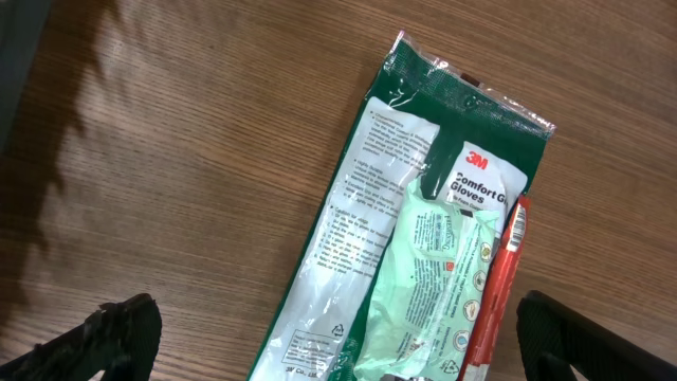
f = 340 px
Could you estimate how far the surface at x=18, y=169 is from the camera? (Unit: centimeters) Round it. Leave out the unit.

20

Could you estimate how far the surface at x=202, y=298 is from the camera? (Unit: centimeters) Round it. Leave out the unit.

22

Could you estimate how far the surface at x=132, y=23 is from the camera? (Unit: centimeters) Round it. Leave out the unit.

21

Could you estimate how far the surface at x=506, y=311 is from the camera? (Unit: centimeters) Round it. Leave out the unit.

26

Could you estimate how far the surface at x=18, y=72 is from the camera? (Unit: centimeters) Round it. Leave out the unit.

20

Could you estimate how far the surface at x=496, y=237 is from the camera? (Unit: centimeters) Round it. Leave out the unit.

23

